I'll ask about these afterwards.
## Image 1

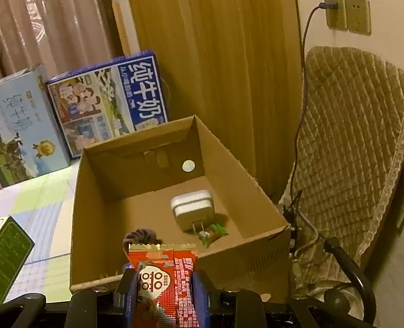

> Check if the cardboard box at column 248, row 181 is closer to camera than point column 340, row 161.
Yes.
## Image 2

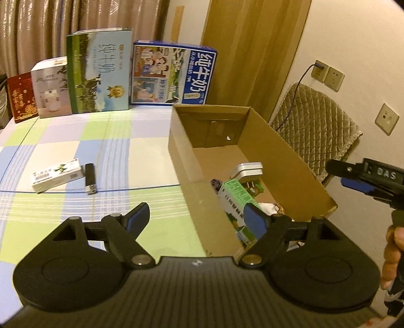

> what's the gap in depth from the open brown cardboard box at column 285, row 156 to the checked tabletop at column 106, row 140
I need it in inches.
3.3 inches.
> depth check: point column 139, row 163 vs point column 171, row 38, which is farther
Point column 171, row 38.
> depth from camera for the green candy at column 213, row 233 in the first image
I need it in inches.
18.1 inches.
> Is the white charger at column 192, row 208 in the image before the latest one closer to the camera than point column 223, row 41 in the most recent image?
Yes.
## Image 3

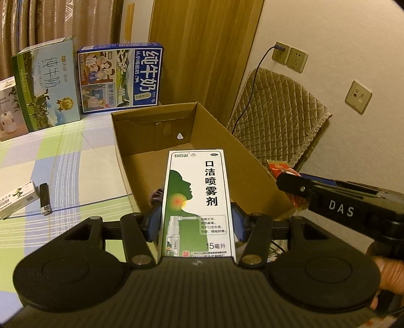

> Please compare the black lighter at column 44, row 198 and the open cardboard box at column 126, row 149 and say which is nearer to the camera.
The black lighter.
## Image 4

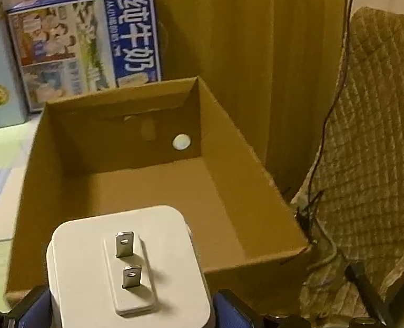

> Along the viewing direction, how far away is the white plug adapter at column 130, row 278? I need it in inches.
4.8 inches.
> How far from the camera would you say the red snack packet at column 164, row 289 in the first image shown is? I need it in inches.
5.2 inches.
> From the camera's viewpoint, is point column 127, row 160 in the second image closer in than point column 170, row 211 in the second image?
No.
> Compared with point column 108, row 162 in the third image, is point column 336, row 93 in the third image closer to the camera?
No.
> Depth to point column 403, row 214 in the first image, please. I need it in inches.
25.2 inches.
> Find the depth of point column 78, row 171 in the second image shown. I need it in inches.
13.7 inches.
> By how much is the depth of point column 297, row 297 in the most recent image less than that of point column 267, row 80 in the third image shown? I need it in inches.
16.5 inches.
